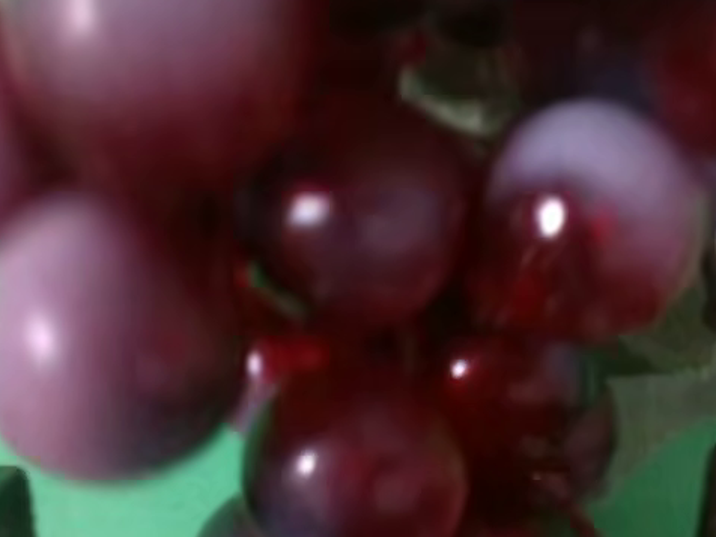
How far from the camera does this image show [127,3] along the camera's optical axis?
0.253 ft

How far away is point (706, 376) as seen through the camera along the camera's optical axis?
0.158 m

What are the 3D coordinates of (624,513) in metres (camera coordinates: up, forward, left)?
(-0.044, 0.168, -0.048)

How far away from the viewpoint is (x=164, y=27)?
78mm

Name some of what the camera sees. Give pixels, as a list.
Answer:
- grapes [343, 292]

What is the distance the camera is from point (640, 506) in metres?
0.168

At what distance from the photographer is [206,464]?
176mm

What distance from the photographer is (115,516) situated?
18.0 cm

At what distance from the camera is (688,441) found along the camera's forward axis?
0.535 feet

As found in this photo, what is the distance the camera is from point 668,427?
163 millimetres
